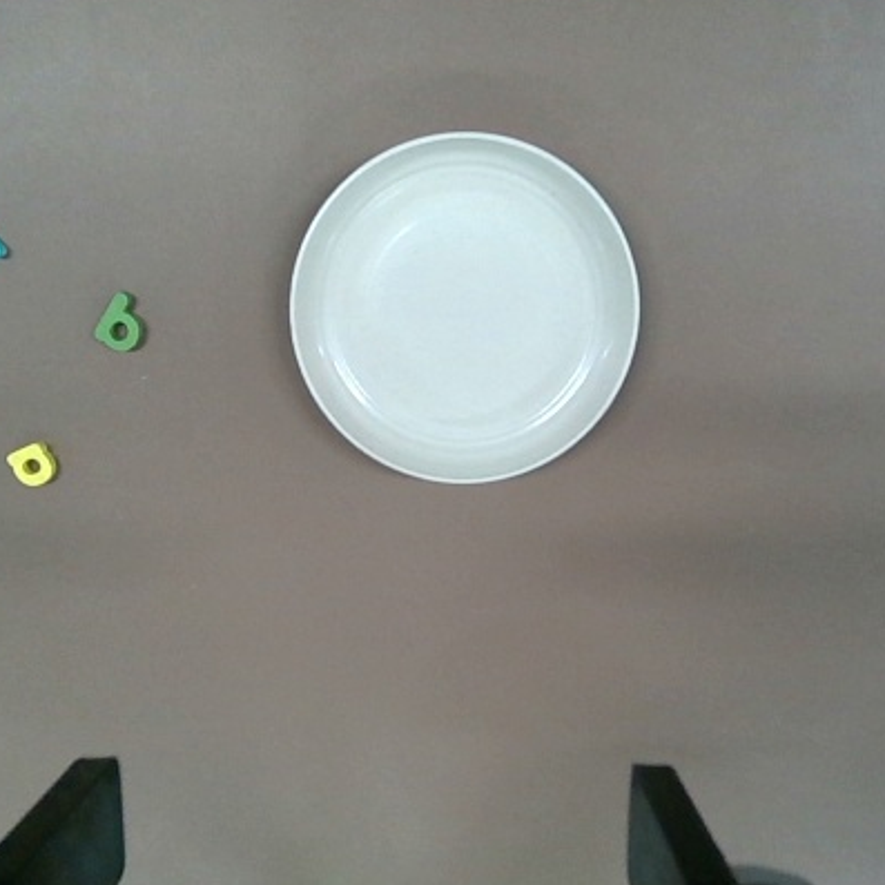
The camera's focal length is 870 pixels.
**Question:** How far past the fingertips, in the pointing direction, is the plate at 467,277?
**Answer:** ~35.7 centimetres

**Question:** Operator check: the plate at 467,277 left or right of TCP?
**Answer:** Right

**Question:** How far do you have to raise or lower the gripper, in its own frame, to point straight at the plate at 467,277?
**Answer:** Up: 13.1 centimetres

